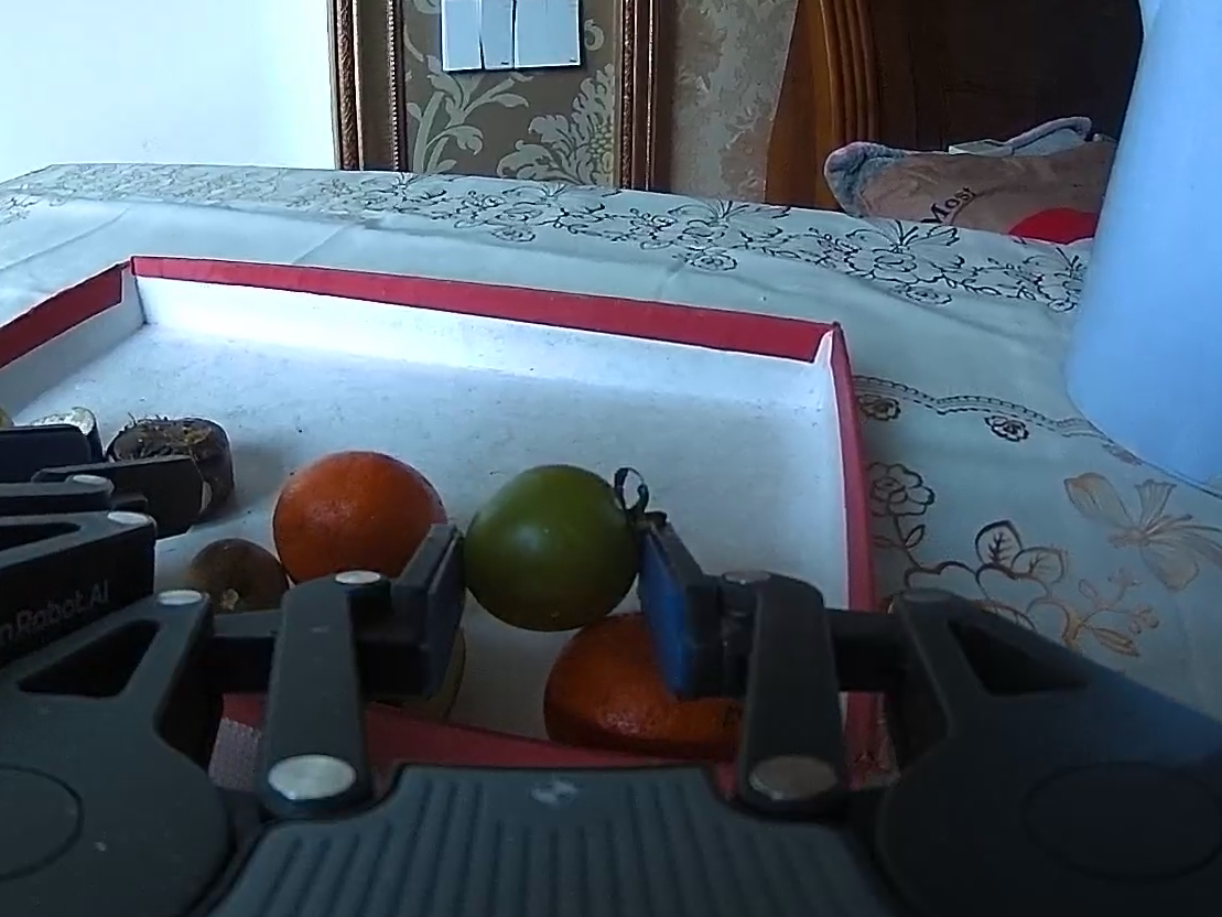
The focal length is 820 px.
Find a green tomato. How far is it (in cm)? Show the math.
Pixel: (551, 549)
Edges: (551, 631), (558, 464)
Apparent size = √((558 - 551)² + (631 - 464)²) = 167 px
Physical size ≈ 2.9 cm
Depth = focal length · physical size / apparent size = 820 · 2.9 / 167 = 14.2 cm
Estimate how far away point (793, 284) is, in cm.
41.5
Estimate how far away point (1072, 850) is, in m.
0.042
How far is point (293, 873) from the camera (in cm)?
4.5
